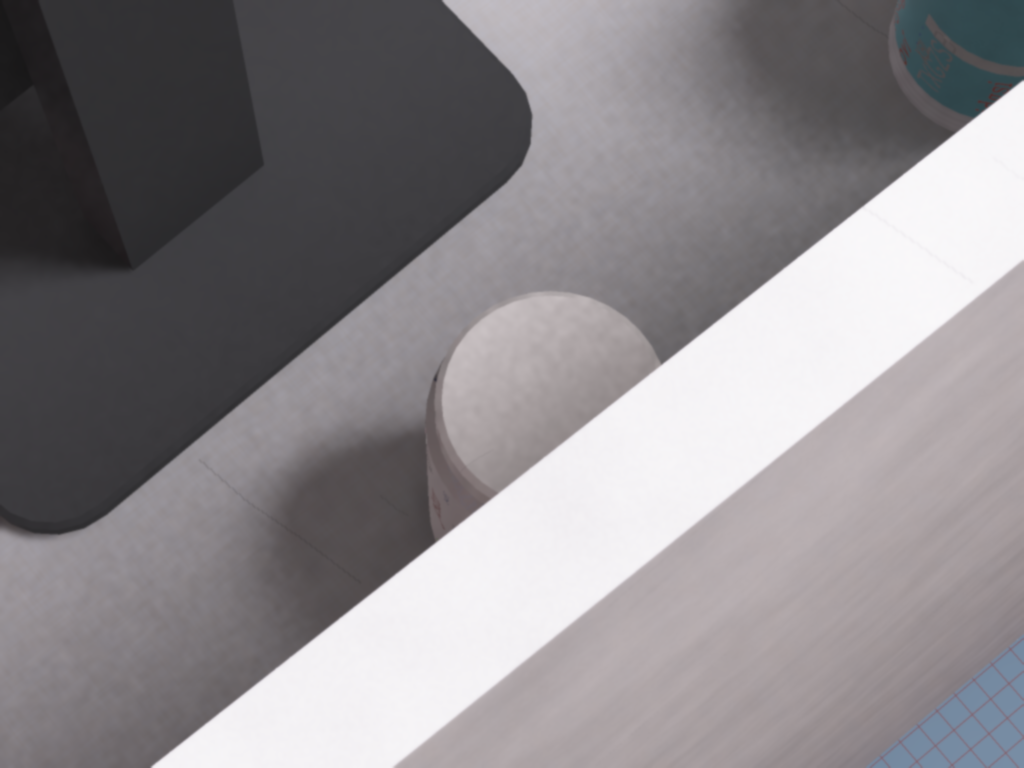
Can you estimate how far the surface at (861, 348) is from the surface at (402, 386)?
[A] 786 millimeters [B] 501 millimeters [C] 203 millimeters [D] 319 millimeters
B
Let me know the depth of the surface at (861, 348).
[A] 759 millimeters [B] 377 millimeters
B
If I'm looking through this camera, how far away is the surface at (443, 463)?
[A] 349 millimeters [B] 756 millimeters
B
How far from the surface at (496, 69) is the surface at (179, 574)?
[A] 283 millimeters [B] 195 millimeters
B
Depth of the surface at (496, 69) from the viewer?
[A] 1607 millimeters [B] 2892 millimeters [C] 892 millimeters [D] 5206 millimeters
C
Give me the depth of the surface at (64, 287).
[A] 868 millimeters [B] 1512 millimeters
A
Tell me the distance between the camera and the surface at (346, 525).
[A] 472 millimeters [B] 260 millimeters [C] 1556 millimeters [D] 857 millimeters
D
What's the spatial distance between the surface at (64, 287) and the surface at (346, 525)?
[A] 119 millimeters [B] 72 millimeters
A
